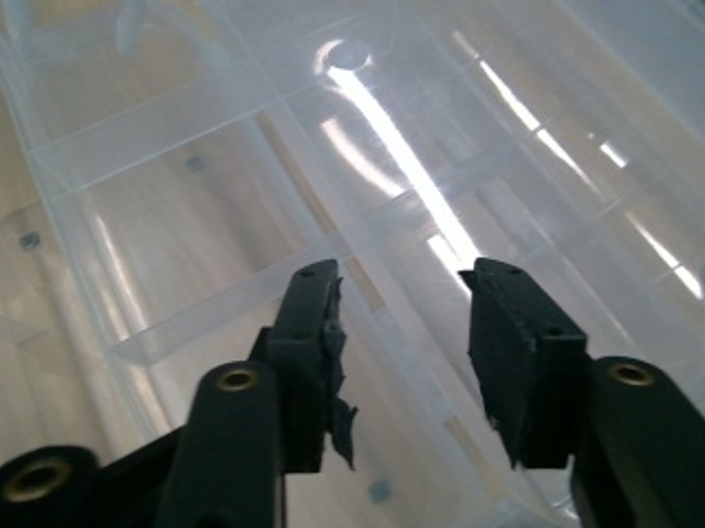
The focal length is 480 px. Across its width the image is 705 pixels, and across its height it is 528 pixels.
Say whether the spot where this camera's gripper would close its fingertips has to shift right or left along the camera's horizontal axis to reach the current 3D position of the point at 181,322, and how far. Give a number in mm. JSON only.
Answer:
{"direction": "left", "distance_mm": 118}

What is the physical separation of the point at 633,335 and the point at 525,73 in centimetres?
21.8

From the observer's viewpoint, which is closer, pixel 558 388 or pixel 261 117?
pixel 558 388

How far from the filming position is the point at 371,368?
11.41 inches

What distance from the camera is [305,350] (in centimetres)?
7.4

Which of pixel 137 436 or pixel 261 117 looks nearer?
pixel 137 436

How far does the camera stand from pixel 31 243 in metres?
0.325

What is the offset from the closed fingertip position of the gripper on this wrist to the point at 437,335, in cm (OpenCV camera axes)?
(4.1, 3.8, 18.6)

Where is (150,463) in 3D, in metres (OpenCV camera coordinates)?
(-0.026, 0.026, 0.063)

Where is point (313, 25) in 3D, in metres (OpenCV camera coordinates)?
(-0.032, -0.200, 0.400)

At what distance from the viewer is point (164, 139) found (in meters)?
0.356

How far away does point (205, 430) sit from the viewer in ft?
0.195

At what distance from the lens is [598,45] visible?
15.32 inches

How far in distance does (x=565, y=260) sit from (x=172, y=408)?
0.865 feet

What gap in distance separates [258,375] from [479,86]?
36.0 centimetres

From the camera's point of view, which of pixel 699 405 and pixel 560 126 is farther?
pixel 560 126

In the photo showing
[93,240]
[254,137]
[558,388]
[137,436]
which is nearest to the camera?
[558,388]

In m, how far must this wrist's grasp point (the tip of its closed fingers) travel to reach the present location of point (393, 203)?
0.227

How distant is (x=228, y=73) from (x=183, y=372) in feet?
0.770

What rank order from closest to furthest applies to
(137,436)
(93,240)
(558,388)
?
1. (558,388)
2. (137,436)
3. (93,240)

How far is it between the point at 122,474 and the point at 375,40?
15.56 inches

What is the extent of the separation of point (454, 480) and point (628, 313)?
15.5cm

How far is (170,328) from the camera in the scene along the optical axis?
300 mm

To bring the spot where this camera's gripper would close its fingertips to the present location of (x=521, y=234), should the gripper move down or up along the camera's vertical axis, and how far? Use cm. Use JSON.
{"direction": "up", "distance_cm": 2.7}

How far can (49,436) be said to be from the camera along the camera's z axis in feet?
0.909

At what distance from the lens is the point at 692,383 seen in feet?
0.932

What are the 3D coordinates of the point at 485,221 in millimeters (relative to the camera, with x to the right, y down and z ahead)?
(92, -30, 328)
